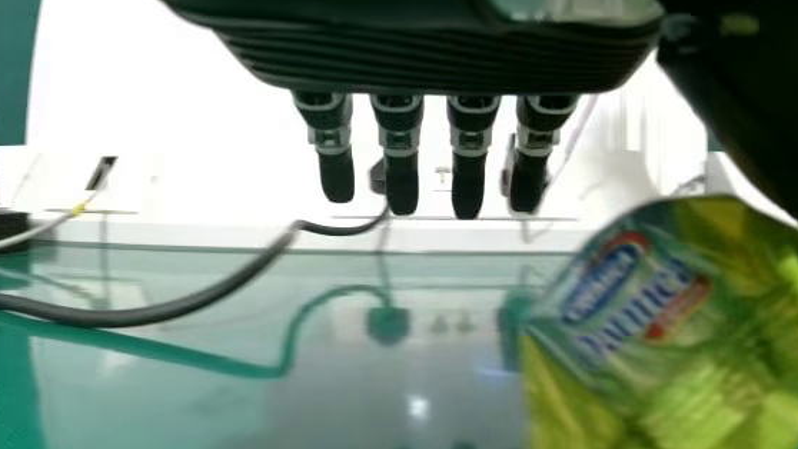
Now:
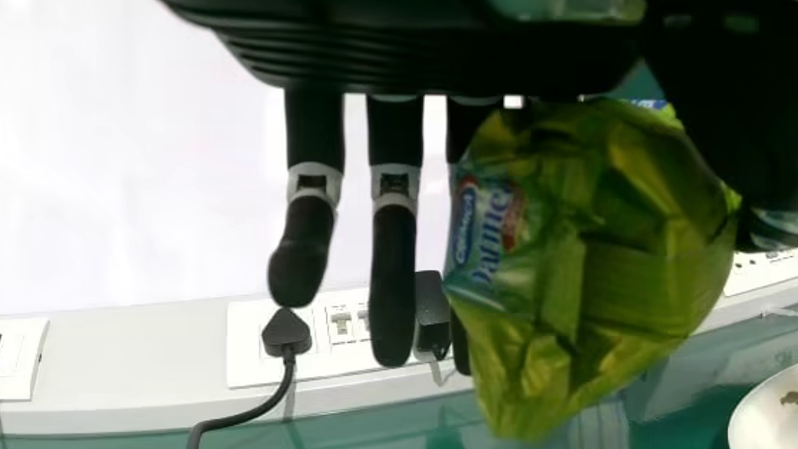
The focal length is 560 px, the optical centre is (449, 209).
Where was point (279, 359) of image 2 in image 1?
[381, 196]
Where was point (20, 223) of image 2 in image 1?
[150, 63]
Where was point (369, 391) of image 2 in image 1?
[458, 237]
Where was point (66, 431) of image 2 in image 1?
[166, 243]
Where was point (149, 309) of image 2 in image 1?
[262, 147]
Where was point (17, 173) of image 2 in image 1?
[153, 19]
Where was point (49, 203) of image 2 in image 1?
[180, 47]
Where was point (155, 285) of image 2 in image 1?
[270, 127]
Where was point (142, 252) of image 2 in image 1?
[262, 96]
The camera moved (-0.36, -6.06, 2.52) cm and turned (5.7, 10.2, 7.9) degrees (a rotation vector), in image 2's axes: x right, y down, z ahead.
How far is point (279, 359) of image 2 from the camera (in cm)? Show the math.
Match in image 1: (381, 196)
Lens distortion: too large to triangulate
Depth ≈ 37.1 cm
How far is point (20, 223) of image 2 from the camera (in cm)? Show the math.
Match in image 1: (150, 63)
Lens distortion: too large to triangulate
Depth ≈ 40.2 cm
